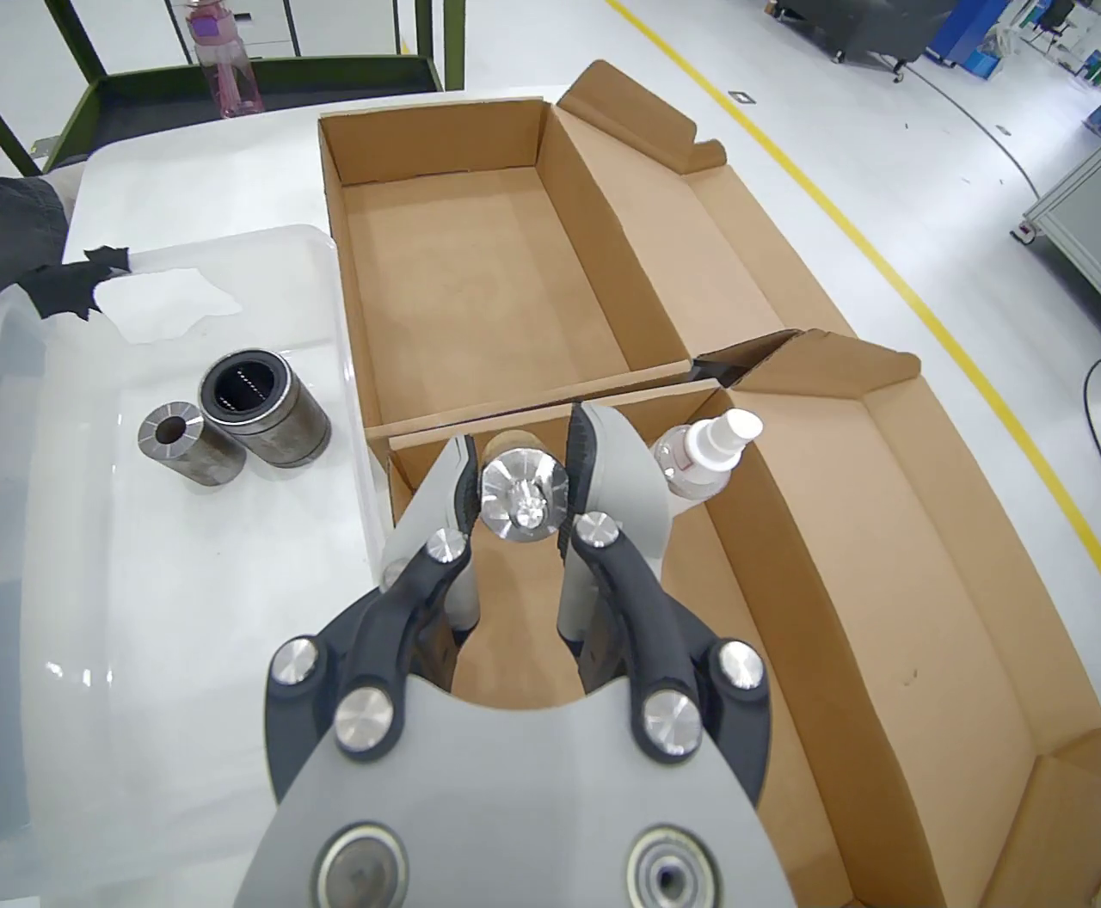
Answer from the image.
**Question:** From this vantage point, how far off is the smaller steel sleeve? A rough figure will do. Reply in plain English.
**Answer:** The camera is separated from the smaller steel sleeve by 23 centimeters.

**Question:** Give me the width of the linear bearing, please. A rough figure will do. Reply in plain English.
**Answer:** The width of the linear bearing is 5 centimeters.

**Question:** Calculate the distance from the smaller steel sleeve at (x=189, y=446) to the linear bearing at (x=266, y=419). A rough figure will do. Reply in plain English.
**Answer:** Measured in 3D, the distance from the smaller steel sleeve to the linear bearing is 5 centimeters.

